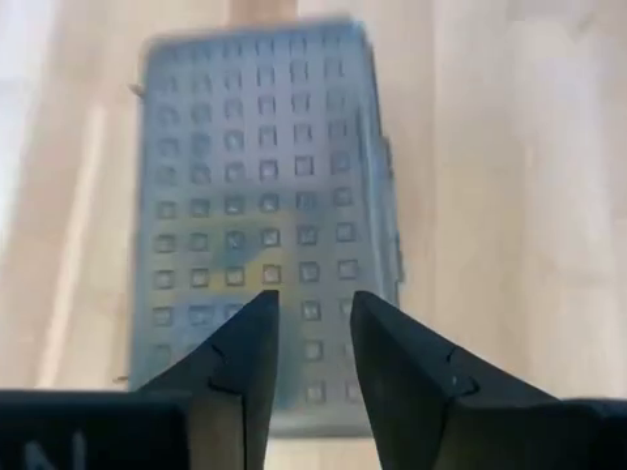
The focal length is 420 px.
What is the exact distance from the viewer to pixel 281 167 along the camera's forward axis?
0.643ft

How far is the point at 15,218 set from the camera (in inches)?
10.46

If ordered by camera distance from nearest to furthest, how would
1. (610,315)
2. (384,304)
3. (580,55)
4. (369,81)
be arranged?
1. (384,304)
2. (369,81)
3. (610,315)
4. (580,55)

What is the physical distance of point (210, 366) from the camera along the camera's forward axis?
0.213 ft

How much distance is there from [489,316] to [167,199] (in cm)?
18.0

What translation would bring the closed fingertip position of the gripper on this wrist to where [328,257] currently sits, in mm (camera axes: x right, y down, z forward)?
(5, -11, 65)

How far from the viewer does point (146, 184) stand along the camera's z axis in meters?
0.20

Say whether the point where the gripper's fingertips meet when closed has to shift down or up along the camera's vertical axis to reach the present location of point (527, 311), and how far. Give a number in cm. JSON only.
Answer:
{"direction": "down", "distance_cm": 2.1}

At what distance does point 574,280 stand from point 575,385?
55mm

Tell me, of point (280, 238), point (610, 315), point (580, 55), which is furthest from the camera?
point (580, 55)

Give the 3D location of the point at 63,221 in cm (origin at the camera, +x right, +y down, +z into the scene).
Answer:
(-16.4, -0.9, 26.3)

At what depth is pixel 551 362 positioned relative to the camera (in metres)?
0.23

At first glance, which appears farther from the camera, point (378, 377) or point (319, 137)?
point (319, 137)

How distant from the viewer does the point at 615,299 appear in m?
0.24

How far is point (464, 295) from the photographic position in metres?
0.24

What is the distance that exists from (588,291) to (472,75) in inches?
5.66

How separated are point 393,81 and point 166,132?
0.15m

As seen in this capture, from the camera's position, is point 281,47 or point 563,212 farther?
point 563,212

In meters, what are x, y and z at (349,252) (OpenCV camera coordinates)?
(0.014, 0.007, 0.175)

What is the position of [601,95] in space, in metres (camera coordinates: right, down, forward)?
(0.170, -0.082, 0.264)

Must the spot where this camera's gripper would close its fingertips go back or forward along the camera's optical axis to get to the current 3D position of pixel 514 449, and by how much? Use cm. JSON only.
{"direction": "back", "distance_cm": 6.4}

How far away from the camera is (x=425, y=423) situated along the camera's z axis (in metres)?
0.07

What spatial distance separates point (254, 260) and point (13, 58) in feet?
0.89

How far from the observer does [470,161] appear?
0.26m

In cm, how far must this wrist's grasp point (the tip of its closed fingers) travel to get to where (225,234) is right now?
9.0

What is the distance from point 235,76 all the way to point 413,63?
0.13 m

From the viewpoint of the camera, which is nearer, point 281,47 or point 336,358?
point 336,358
